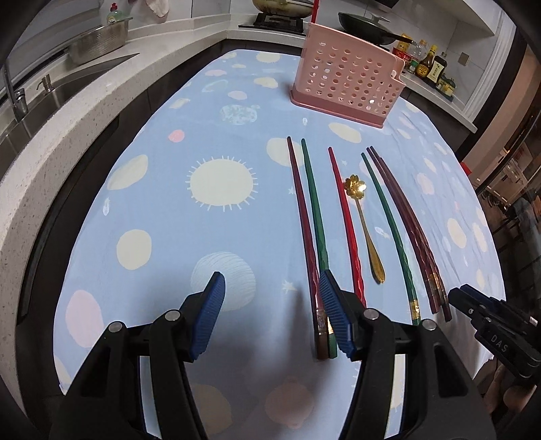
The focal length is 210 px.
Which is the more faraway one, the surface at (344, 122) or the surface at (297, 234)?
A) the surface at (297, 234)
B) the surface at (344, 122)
B)
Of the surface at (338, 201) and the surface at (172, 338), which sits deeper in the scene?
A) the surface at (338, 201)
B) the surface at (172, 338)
A)
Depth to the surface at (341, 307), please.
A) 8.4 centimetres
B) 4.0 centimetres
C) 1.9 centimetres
A)
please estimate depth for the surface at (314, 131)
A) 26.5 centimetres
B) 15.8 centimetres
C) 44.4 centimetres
A)
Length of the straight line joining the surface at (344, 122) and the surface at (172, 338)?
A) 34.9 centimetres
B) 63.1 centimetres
A)
